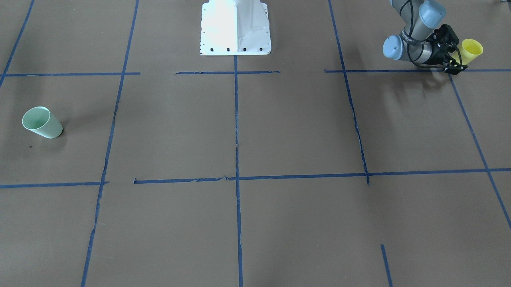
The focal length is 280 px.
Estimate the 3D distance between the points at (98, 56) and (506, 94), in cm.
150.1
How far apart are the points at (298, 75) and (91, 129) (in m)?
0.720
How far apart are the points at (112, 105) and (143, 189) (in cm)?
32.2
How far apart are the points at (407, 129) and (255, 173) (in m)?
0.540
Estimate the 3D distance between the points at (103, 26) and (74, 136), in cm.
47.1
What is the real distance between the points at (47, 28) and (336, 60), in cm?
110.5
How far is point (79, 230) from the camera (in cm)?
75.6
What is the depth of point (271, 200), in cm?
81.3
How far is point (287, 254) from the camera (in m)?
0.751
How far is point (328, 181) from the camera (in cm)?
84.8
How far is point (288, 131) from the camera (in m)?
0.912
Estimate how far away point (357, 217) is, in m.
0.808
